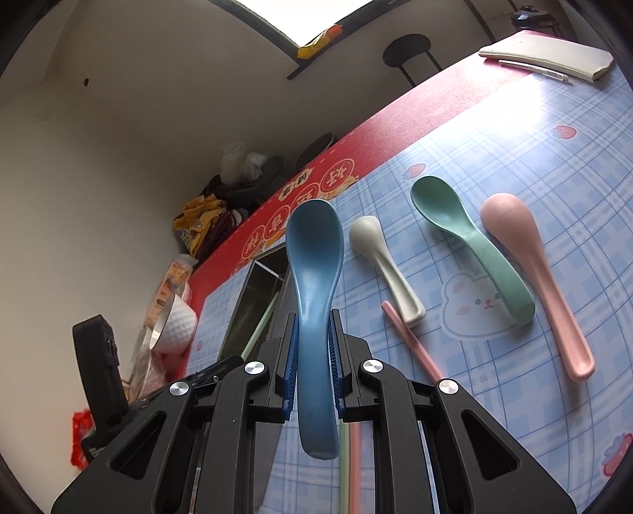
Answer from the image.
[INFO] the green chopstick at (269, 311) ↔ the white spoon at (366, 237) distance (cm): 15.5
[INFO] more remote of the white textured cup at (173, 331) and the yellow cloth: yellow cloth
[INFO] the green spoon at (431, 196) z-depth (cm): 18.1
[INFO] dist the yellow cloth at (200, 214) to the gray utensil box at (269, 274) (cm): 82.4
